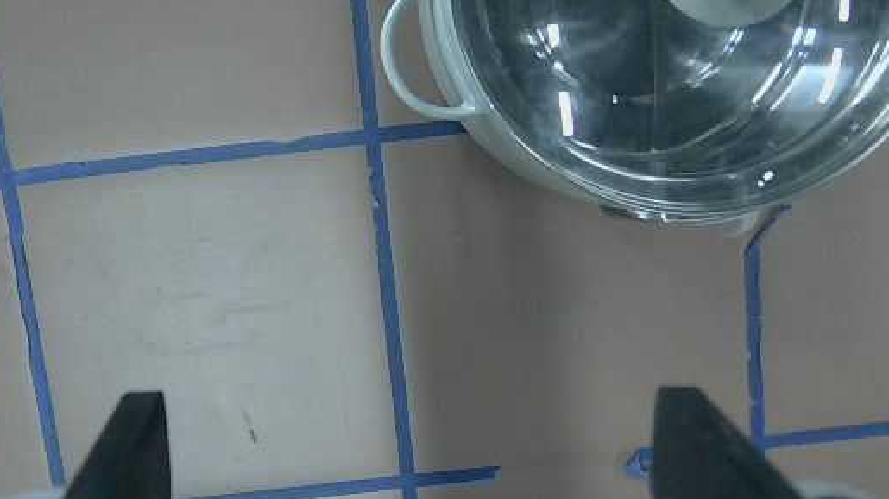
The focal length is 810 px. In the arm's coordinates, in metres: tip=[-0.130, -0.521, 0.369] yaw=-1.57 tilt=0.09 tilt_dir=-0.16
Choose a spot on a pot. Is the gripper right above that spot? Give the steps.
Pot: at (706, 0)
Spot straight below the gripper: (373, 206)
Gap right in the picture: about 0.137 m
Gap up in the picture: about 0.105 m
Picture right, in the arm's axes = (cos(yaw), sin(yaw)) = (cos(-1.57), sin(-1.57)) = (0.001, -1.000)
Picture up, in the arm's axes = (-sin(yaw), cos(yaw)) = (1.000, 0.001)
Move = gap right * picture right + gap up * picture up = 0.137 * (0.001, -1.000) + 0.105 * (1.000, 0.001) = (0.105, -0.137) m
New position = tip + move = (-0.130, -0.521) + (0.105, -0.137) = (-0.025, -0.658) m
Distance to move = sqrt(0.105^2 + (-0.137)^2) = 0.173 m
Lined up (within 0.02 m)? 0.173 >= 0.02, so no
